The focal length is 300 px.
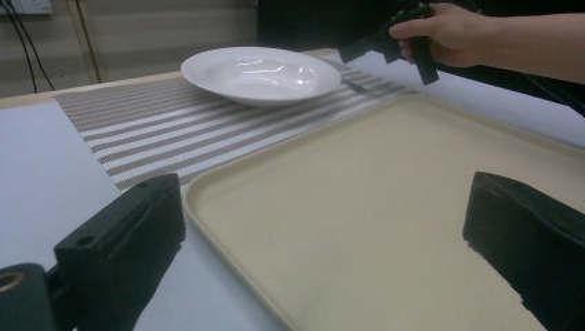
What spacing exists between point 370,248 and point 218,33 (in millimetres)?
1736

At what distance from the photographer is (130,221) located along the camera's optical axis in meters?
0.07

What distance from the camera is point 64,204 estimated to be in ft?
0.73

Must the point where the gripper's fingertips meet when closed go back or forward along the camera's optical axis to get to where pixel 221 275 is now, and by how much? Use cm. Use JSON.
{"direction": "forward", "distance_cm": 7.1}

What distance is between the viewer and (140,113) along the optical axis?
344mm

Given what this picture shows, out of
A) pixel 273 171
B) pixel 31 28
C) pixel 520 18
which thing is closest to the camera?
pixel 273 171

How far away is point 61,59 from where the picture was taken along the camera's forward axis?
3.975ft

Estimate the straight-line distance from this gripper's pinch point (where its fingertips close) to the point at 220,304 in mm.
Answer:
104

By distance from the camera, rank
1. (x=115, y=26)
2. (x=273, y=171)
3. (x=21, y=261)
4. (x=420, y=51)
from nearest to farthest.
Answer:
(x=21, y=261), (x=273, y=171), (x=420, y=51), (x=115, y=26)

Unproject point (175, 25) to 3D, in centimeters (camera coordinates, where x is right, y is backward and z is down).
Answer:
(-58.5, -149.1, -70.4)

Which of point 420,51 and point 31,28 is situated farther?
point 31,28

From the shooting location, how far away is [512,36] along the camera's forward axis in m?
0.37

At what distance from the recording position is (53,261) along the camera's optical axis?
0.18 meters

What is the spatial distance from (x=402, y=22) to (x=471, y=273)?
1.144 feet

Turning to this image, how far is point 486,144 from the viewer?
35.3 cm

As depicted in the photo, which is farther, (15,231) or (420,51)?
(420,51)

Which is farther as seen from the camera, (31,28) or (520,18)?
(31,28)

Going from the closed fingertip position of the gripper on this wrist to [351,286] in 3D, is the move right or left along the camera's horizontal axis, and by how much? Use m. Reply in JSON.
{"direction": "right", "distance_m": 0.026}

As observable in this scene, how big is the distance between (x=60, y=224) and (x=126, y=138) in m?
0.12

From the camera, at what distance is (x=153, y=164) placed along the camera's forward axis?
27.0 centimetres

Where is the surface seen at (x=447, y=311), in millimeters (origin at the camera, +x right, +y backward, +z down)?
(92, -176, 86)

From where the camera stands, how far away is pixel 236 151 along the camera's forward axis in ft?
0.98

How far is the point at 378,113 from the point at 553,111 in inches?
12.46

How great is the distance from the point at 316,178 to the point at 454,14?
31.3cm

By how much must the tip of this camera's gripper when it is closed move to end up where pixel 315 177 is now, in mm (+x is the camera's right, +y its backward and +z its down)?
(11, -157, 3)

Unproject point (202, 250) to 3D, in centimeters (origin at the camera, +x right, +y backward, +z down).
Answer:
(-6.0, -19.9, 5.6)

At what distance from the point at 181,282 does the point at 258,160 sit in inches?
5.01
